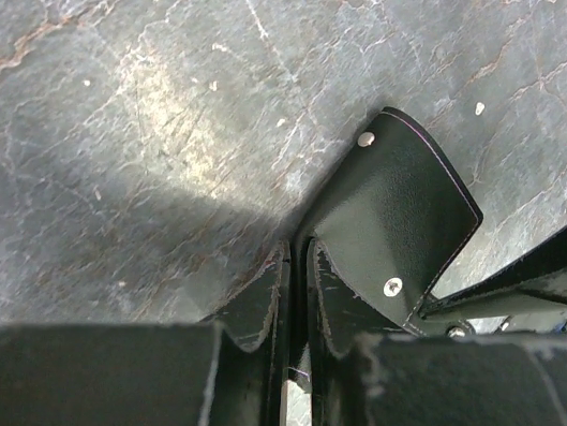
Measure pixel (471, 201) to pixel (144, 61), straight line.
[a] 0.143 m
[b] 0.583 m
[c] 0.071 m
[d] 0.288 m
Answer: a
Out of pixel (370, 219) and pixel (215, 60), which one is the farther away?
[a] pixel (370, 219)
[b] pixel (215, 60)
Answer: a
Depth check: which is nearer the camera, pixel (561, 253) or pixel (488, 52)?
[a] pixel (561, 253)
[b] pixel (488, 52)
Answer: a
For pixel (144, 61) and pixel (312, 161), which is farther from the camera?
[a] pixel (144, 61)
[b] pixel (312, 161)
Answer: b
